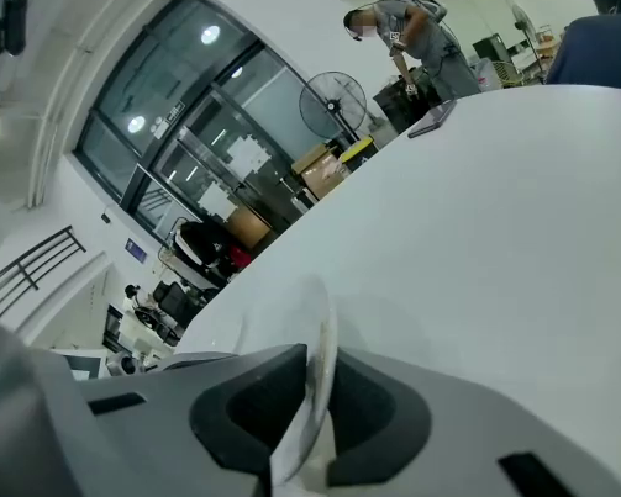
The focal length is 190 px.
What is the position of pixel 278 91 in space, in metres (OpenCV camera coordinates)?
(-0.469, -2.209, 2.169)

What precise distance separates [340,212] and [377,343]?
24.9 centimetres

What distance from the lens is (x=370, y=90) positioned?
1910 millimetres

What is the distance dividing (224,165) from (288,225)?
1.365 meters

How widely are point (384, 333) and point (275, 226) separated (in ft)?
9.963

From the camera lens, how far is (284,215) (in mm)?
2992

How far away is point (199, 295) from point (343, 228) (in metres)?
3.386

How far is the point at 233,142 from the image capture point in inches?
94.66

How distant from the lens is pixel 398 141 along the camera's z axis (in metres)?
0.366

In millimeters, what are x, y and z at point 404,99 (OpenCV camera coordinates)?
(942, -1541, 1480)

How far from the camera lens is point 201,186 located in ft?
8.656

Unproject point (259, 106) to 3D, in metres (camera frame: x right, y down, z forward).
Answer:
(-0.731, -2.014, 2.243)

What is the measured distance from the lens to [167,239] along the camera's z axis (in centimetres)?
277.3

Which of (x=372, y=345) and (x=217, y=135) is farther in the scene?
(x=217, y=135)

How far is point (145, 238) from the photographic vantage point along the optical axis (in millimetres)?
2651

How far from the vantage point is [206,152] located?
7.926 ft

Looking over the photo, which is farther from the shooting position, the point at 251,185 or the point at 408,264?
the point at 251,185

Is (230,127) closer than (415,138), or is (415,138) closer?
(415,138)

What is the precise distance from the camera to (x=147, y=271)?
9.213 ft

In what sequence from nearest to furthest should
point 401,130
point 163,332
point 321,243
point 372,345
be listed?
point 372,345, point 321,243, point 401,130, point 163,332

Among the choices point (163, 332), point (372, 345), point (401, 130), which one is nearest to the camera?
point (372, 345)

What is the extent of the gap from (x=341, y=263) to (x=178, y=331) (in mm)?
3238

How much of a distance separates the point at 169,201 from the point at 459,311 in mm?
3655
